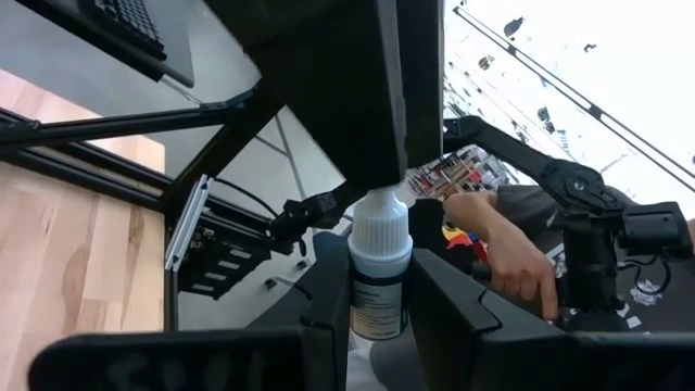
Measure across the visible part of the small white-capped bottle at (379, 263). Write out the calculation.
Real size ~ 1.5 cm
Opposite edges: (352, 263), (408, 263)
Apparent size = 408 - 352 = 56 px
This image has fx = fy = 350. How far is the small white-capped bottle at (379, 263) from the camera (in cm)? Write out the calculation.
Depth = focal length * real size / apparent size = 350 * 1.5 / 56 = 9.4 cm
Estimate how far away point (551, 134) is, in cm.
373.4
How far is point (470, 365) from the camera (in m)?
0.07
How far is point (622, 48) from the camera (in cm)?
314.9
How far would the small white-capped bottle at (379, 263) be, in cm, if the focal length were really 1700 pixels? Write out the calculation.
Depth = focal length * real size / apparent size = 1700 * 1.5 / 56 = 45.5 cm
